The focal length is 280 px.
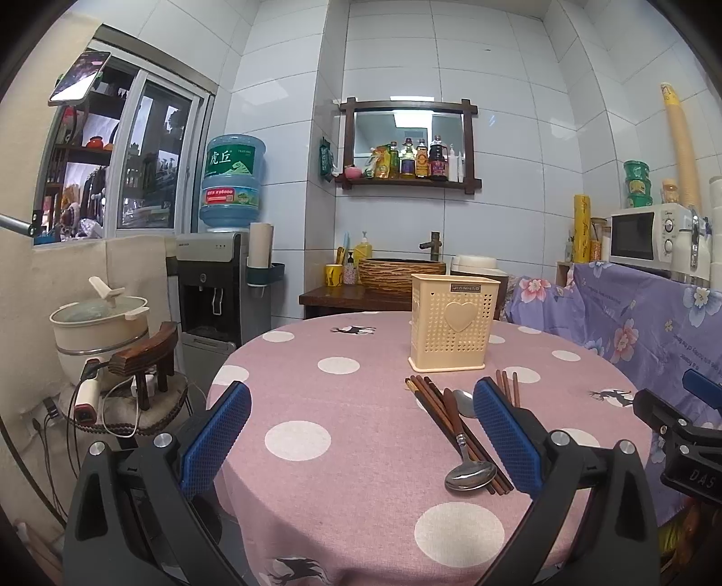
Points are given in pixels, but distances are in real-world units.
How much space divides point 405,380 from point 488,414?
0.322 m

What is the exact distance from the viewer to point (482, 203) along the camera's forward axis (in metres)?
1.312

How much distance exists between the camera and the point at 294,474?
210mm

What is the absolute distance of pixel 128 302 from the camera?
539mm

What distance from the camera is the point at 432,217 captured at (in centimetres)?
138.0

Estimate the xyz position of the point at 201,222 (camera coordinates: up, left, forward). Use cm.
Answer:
(35.6, 72.0, 105.4)

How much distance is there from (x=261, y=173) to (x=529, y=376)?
1160 mm

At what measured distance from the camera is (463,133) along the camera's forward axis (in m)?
1.235

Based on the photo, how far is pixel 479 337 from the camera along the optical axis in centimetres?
43.3

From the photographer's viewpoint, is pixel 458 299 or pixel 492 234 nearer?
pixel 458 299

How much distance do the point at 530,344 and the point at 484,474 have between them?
483 millimetres

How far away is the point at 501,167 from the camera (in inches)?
48.99

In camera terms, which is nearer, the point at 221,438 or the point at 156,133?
the point at 221,438

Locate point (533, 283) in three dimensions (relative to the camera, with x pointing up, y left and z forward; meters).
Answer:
(0.074, -0.668, 0.928)

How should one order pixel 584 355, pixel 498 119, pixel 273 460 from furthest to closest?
pixel 498 119 → pixel 584 355 → pixel 273 460

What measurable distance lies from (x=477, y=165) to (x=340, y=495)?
1.547 meters

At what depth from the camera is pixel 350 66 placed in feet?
4.167
